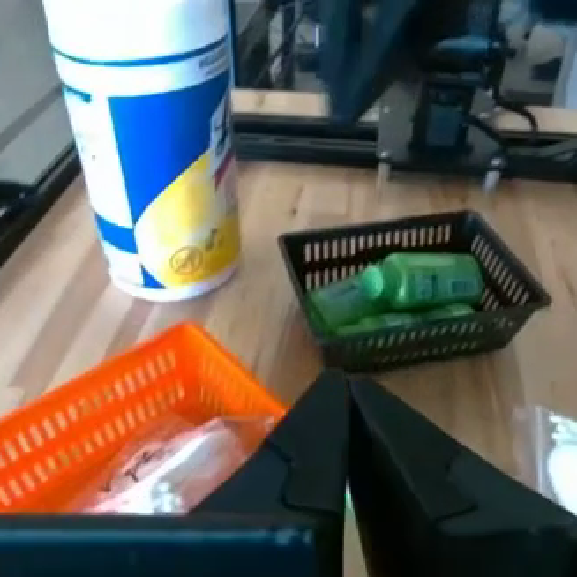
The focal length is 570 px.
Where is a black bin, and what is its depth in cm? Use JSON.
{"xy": [329, 253], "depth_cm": 42.2}
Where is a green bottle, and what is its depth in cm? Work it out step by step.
Pixel: (419, 279)
Edges: (422, 254), (422, 306)
Apparent size = 306 − 254 = 52 px
Real size ≈ 3.6 cm
Depth = focal length × real size ÷ apparent size = 570 × 3.6 ÷ 52 = 39.5 cm
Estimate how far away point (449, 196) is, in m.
0.548
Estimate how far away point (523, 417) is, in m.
0.352
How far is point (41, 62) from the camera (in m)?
3.214
